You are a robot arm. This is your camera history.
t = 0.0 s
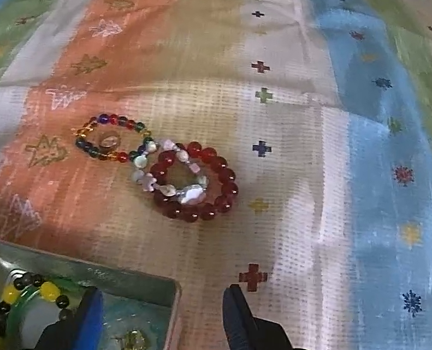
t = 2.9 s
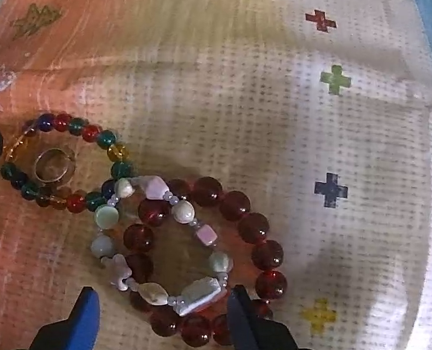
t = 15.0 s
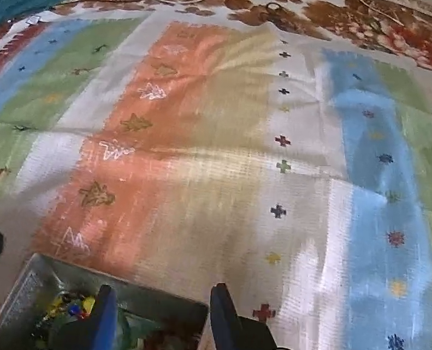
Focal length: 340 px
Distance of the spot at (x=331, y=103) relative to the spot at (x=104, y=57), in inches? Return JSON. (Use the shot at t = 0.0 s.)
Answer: {"estimate_in": 9.8}
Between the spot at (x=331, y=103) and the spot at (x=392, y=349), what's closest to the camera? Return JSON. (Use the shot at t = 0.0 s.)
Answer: {"estimate": "spot at (x=392, y=349)"}
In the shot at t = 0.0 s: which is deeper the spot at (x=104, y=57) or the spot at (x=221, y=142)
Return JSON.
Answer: {"estimate": "spot at (x=104, y=57)"}
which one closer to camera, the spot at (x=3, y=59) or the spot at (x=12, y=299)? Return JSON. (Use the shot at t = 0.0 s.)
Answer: {"estimate": "spot at (x=12, y=299)"}
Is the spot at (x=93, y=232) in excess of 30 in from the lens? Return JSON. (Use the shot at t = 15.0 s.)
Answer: {"estimate": false}
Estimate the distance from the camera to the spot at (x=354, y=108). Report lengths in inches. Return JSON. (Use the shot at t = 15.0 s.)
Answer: {"estimate_in": 19.1}
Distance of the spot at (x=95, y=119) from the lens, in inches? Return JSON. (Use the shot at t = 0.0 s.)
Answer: {"estimate_in": 11.7}
